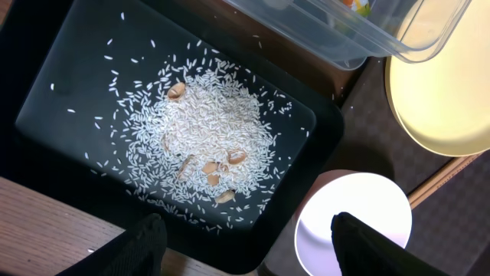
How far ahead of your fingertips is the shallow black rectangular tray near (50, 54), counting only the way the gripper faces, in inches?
6.0

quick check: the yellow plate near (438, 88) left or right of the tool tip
right

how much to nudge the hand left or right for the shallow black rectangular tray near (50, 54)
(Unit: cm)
left by 17.1

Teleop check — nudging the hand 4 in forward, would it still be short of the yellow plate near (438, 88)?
Yes

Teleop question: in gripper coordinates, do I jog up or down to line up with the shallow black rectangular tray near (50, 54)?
up

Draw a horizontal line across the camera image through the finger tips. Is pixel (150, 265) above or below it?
Below

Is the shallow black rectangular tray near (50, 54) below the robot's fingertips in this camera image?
No

